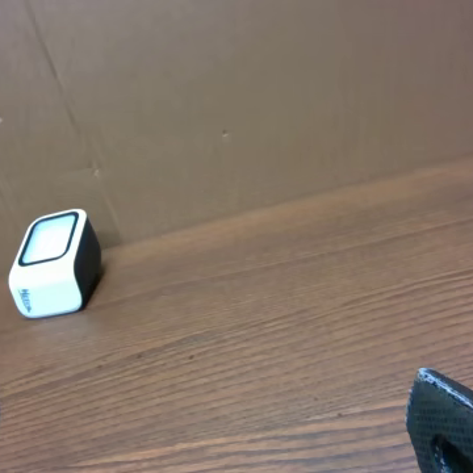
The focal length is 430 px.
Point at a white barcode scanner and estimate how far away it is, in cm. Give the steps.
Location: (55, 270)
Edges: (9, 275), (100, 254)
Apparent span = √((100 - 9)² + (275 - 254)²) = 93 px
Actual span ≈ 11.5 cm
Distance = focal length · actual span / apparent span = 430 · 11.5 / 93 = 53.2 cm
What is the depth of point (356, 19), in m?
0.53
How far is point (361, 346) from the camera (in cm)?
33.8
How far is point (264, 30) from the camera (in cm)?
53.4
